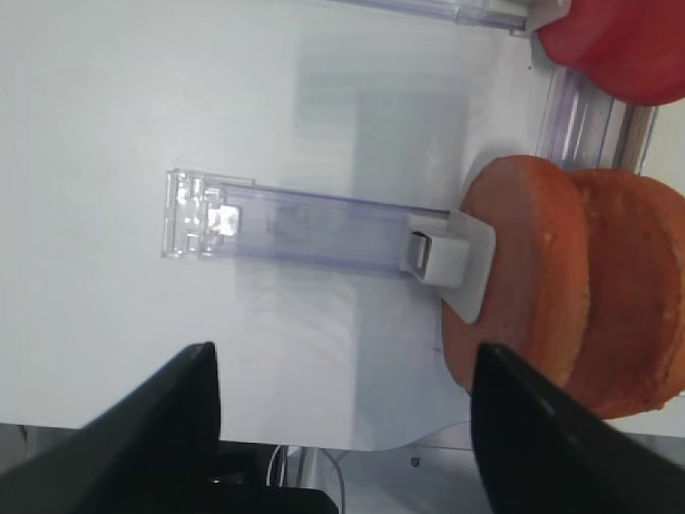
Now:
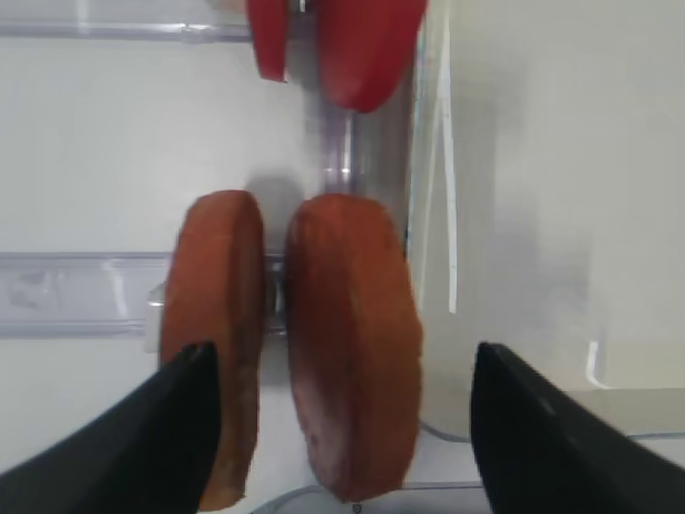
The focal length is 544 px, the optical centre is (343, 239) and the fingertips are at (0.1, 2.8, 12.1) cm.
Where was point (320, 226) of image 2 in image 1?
[618, 194]
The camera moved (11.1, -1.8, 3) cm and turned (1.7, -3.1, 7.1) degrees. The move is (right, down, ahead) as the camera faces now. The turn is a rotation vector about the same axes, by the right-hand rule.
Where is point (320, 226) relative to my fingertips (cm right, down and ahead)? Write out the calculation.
In image 1: (618, 194)
Lens distortion: small
Corrected for the turn = (618, 194) rotated by (-1.7, 3.1, -7.1) degrees = (648, 173)
Disparity in x = 648 - 320 = 328 px
Pixels from centre = 648 - 343 = 305 px
Depth = (focal length * move right - pixels from centre * move ahead) / disparity = (544 * 11.1 - 305 * 3) / 328 = (6038.4 - 915) / 328 = 5123.4 / 328 = 15.6 cm
Right of the camera = (x - centre x) * depth / focal length = (320 - 343) * 15.6 / 544 = -0.7 cm
Down from the camera = (y - centre y) * depth / focal length = (226 - 239) * 15.6 / 544 = -0.4 cm
From the fingertips = (right, down, depth) - fingertips = (-0.7, -0.4, 15.6) - (0.1, 2.8, 12.1) = (-0.8, -3.2, 3.5) cm
If I closed now, would that point be between the fingertips? no
